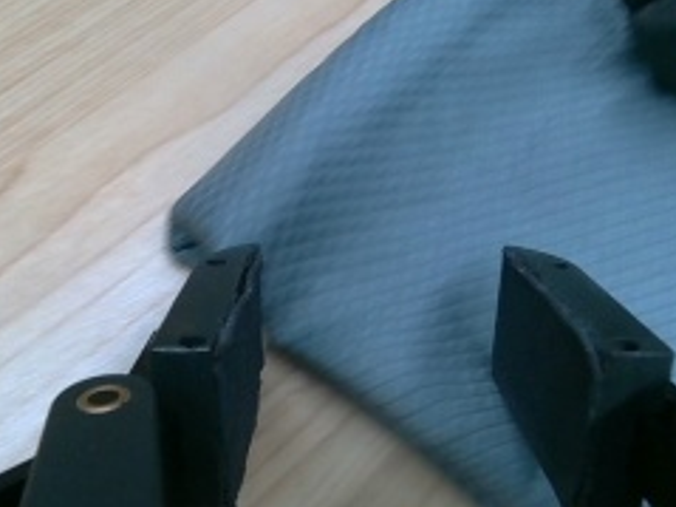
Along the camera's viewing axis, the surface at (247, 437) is 3.2 inches out.
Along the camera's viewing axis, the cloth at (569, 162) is 5.1 inches out.
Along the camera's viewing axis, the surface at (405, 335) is 4.2 inches out.
